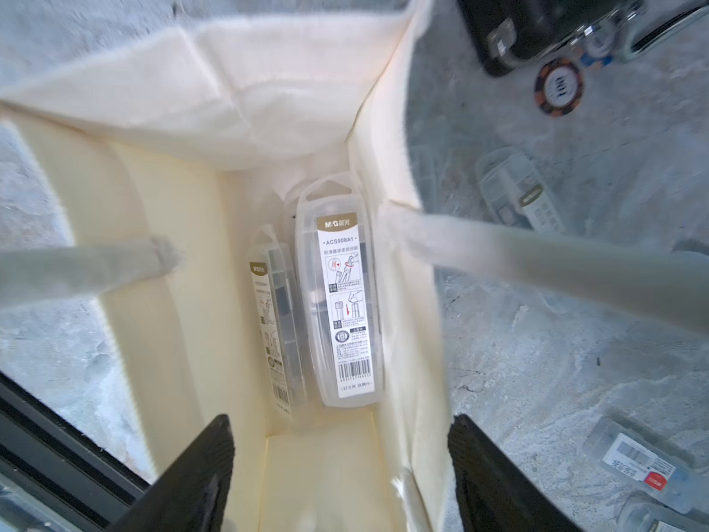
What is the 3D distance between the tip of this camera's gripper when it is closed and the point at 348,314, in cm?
9.4

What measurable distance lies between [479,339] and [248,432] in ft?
0.67

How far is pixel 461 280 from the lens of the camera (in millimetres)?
265

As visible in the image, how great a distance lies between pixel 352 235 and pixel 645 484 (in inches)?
15.63

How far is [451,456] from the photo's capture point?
0.10m

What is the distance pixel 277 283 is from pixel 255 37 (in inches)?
5.64

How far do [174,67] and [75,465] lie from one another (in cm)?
31.2

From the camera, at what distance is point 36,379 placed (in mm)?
217

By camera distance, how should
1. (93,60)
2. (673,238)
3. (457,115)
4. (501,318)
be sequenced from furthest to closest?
(673,238) > (501,318) > (457,115) > (93,60)

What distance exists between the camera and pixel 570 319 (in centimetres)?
29.0

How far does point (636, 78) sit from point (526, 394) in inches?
10.67

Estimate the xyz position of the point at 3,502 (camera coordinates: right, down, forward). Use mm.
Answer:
(-284, 178, 222)

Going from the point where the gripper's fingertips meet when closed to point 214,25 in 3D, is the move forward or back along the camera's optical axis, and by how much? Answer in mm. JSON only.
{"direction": "back", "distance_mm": 23}

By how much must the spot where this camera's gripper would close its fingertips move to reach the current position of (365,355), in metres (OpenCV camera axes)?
(0.013, 0.004, 0.098)

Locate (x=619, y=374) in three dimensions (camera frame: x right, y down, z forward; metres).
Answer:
(0.256, 0.098, 0.311)

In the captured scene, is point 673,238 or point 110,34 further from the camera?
point 673,238

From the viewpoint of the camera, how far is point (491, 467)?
76 millimetres

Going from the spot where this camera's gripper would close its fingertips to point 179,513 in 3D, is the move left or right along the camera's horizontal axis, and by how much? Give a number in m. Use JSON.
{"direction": "left", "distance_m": 0.034}

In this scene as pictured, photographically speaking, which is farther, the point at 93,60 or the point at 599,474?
the point at 599,474

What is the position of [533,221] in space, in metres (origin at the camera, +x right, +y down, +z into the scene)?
(0.141, -0.033, 0.249)

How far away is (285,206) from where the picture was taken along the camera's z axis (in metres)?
0.21

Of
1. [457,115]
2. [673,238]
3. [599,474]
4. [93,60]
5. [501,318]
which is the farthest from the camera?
[599,474]

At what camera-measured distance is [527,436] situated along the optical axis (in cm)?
30.2

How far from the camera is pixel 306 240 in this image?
0.585 feet

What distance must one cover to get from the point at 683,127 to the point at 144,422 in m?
0.43

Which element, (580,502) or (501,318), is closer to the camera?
(501,318)

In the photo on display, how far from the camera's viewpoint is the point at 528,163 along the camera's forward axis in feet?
0.82
